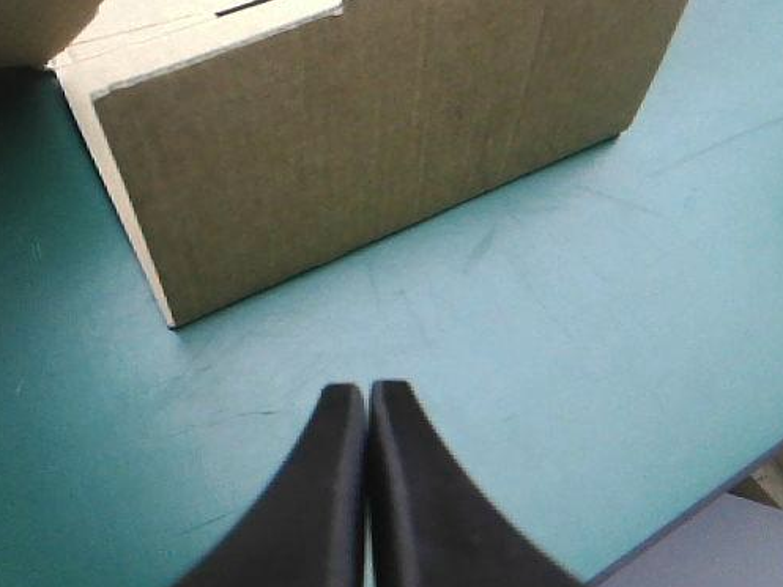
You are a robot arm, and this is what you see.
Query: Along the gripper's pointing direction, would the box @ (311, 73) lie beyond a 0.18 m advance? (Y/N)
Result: N.
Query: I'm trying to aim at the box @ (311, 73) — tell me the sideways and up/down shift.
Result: 0.012 m to the left, 0.044 m up.
